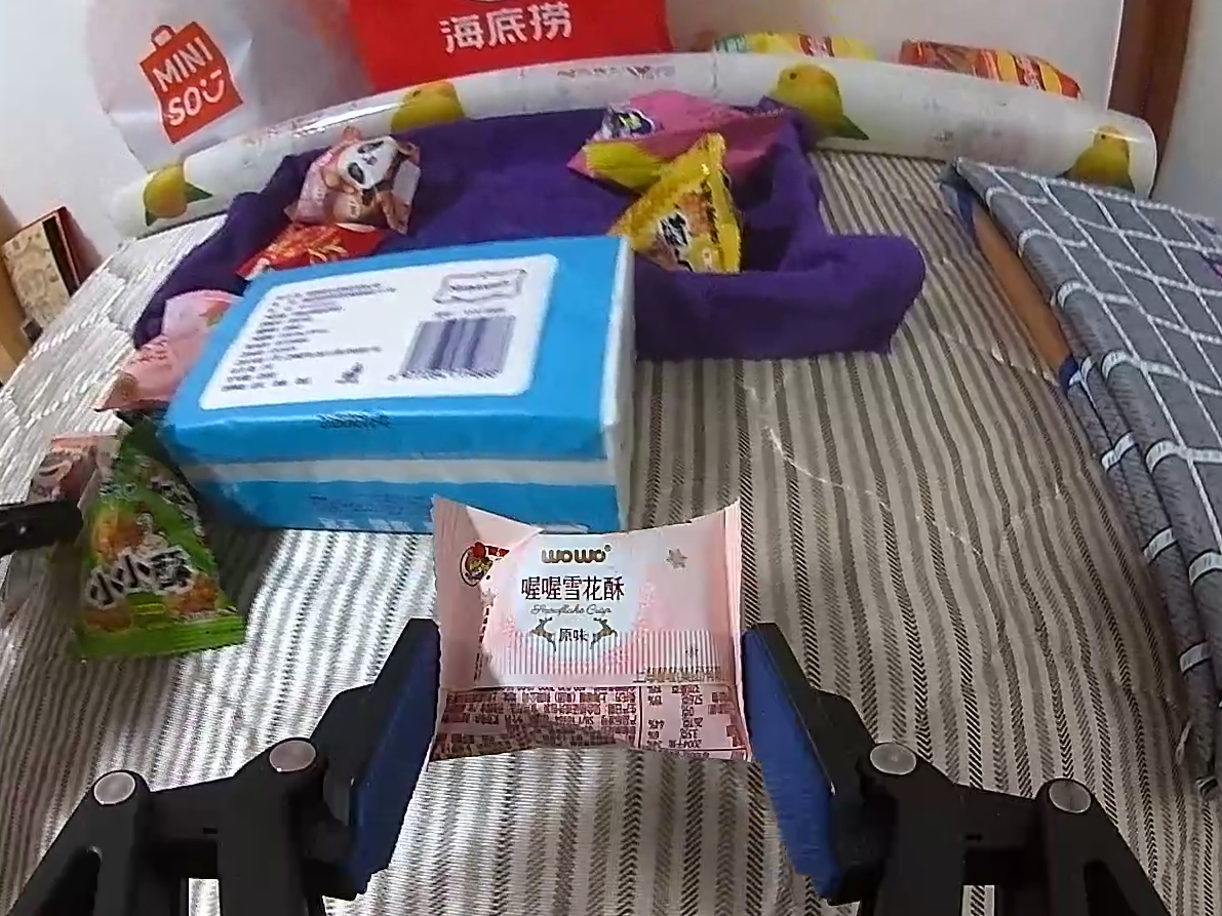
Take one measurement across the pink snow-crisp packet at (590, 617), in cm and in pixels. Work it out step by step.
Physical size: about 3.9 cm
Edges: (590, 534), (590, 745)
Apparent size = 745 - 534 = 211 px
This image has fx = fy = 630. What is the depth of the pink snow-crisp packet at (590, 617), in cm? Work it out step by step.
Depth = focal length * physical size / apparent size = 630 * 3.9 / 211 = 11.6 cm
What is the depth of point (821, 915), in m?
0.12
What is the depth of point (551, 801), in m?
0.15
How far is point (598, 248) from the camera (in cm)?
19.9
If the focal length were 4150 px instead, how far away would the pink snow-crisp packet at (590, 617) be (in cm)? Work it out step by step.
Depth = focal length * physical size / apparent size = 4150 * 3.9 / 211 = 76.7 cm
